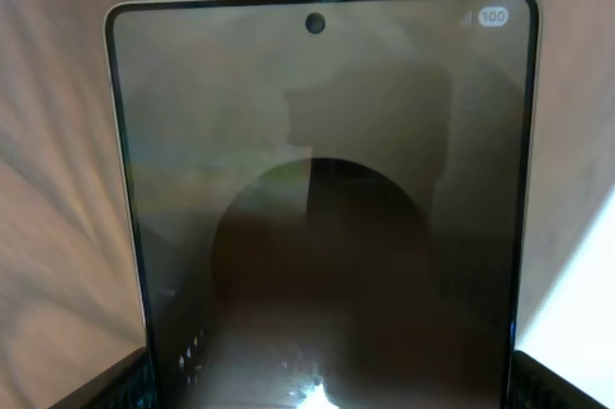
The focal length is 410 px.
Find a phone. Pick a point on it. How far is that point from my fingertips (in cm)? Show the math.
Where the fingertips would meet: pixel (336, 374), depth ≈ 9.5 cm
Phone: pixel (325, 118), depth ≈ 7.8 cm
Forward = object depth - fingertip depth = 7.8 - 9.5 = -1.7 cm
Right of the fingertips ≈ -0.2 cm
Down from the fingertips ≈ -5.4 cm
Distance = √(forward² + right² + down²) = √((-1.7)² + (-0.2)² + (-5.4)²) = 5.7 cm
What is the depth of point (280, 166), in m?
0.08
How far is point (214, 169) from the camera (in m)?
0.08
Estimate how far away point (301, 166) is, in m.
0.08
